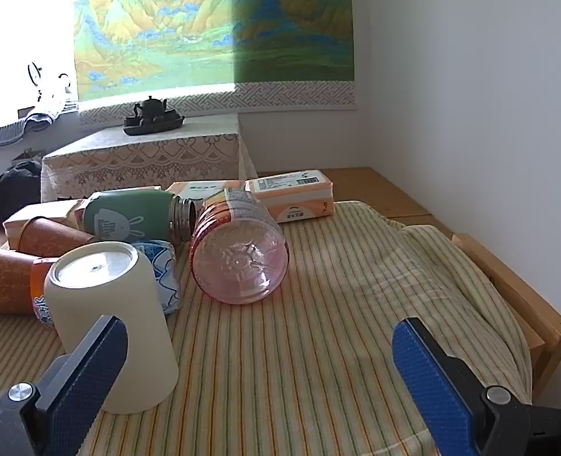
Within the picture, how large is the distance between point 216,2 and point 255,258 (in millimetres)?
1672

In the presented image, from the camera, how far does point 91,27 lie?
1422 mm

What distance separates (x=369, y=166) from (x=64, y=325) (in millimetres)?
1901

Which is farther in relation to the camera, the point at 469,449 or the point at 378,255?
the point at 378,255

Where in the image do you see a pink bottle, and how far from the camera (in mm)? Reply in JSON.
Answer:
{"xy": [239, 254], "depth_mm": 283}

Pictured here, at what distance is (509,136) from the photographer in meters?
0.808

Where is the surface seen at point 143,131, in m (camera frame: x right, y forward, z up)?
(-0.512, 1.216, 0.363)

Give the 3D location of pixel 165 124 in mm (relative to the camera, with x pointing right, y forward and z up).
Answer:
(-436, 1249, 394)

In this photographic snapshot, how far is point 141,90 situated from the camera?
161.2 cm

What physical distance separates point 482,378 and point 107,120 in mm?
1889

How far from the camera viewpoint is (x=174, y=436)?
18.2 cm

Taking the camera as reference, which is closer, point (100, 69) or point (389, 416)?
point (389, 416)

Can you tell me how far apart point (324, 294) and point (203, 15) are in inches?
65.88

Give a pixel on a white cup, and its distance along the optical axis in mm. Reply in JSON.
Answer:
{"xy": [119, 291], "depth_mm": 171}

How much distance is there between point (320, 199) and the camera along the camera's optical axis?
1.497 feet

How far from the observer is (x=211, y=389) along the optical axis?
220mm

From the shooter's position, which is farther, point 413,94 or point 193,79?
point 193,79

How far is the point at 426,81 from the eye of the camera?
120.2 centimetres

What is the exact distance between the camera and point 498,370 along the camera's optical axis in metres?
0.207
